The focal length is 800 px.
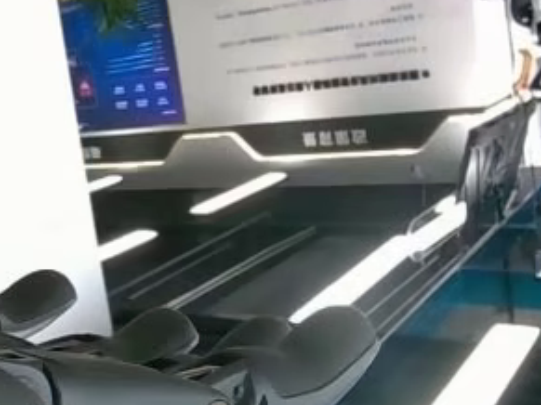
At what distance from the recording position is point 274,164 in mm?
7754

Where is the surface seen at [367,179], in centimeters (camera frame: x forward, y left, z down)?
(741.5, -84.8, -22.1)

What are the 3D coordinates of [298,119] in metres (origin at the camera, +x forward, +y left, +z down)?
(7.764, -0.249, -0.803)

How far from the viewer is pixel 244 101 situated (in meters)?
7.978

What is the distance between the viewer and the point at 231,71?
26.169 feet

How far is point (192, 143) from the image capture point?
26.068ft

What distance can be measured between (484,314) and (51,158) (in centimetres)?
241.2

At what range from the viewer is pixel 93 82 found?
831.8 cm

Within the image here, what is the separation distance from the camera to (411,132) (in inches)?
286.33

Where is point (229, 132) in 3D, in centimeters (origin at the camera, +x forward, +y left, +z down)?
(806.0, 42.8, -70.7)

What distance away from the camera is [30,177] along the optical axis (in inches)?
135.99

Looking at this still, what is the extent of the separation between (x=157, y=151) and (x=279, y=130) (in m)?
1.249

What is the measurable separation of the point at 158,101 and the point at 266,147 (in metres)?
1.224

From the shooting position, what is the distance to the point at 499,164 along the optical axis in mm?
4878

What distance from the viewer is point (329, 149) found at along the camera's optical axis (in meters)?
7.634
